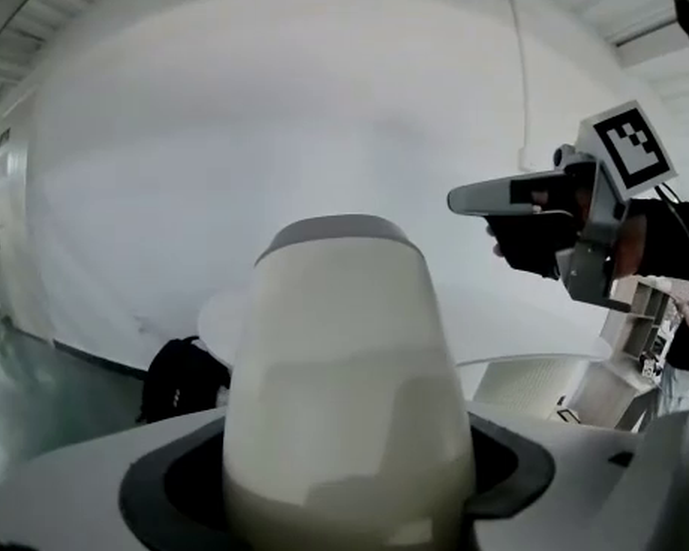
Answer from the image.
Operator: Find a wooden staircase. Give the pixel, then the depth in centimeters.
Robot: No wooden staircase in view, so I can't say.
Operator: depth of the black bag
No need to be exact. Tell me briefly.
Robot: The distance from the camera to the black bag is 77 centimeters.
